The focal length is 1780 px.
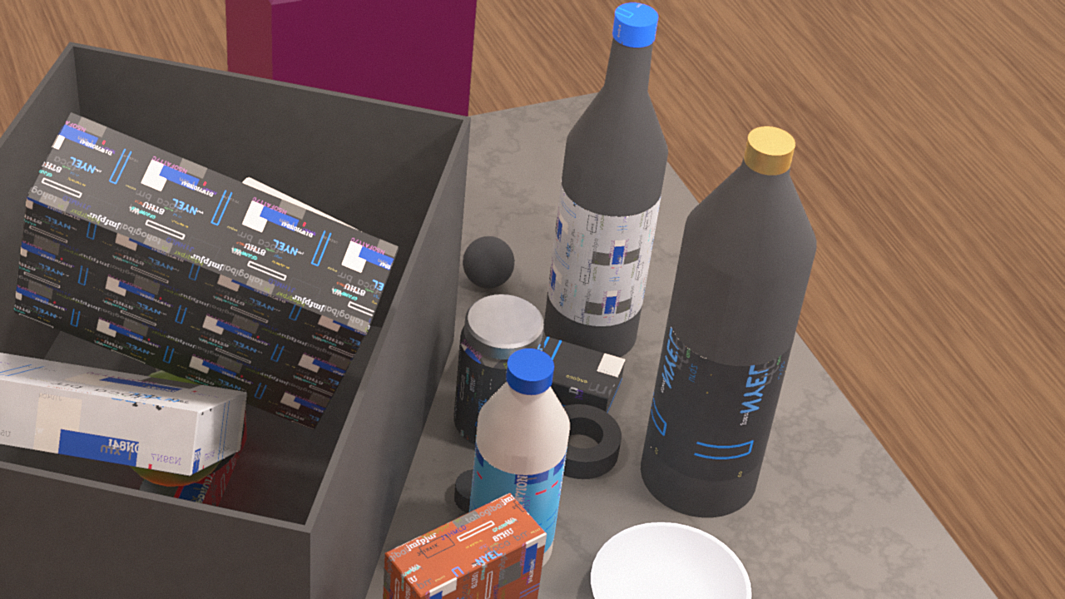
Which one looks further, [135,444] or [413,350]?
[413,350]

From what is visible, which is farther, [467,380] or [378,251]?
[467,380]

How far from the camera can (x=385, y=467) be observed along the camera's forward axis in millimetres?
1192

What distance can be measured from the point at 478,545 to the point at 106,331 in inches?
11.14

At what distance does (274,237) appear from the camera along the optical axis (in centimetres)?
104.3

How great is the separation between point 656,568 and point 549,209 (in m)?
0.41

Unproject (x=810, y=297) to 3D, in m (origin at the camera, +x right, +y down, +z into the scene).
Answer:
(0.441, -0.003, 2.814)

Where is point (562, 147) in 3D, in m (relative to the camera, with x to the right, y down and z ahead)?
(0.028, -0.138, 1.616)

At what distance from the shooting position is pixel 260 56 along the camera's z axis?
252.5 centimetres

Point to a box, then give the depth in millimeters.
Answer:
(195, 271), 1028 millimeters

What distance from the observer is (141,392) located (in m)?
1.07

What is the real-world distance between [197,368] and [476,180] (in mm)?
483

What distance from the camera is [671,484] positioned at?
1286 mm

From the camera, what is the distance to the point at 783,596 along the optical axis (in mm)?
1249

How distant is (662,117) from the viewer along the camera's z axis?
314.0 centimetres

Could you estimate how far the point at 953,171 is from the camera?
3.10 metres

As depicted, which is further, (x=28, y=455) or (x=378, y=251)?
(x=28, y=455)

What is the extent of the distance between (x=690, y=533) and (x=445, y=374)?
0.806ft
